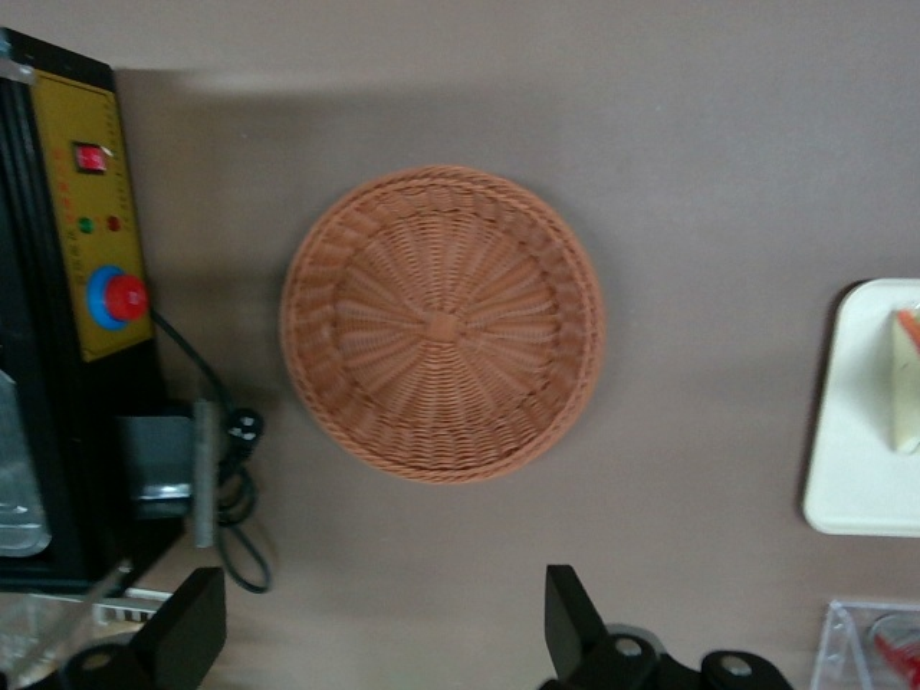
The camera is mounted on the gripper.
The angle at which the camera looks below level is 76 degrees.
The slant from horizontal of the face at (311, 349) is 48 degrees.
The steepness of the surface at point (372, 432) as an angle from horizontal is 47 degrees.
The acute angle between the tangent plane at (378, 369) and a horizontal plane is 1 degree.
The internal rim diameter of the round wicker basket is 27.4 cm.
